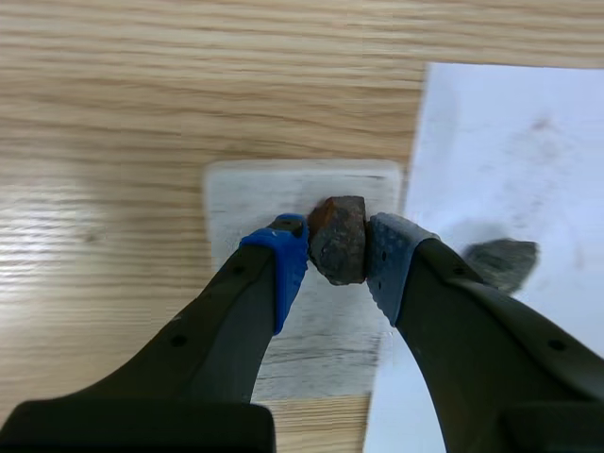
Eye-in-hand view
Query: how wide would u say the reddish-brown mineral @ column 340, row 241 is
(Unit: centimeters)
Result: Looks like 2.0 centimeters.
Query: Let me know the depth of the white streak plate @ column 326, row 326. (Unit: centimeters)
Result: I'd say 13.6 centimeters.
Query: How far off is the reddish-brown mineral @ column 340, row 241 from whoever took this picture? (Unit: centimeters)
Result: Maybe 13.0 centimeters.
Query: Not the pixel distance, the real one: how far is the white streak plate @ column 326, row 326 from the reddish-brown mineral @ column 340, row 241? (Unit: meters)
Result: Around 0.032 meters.
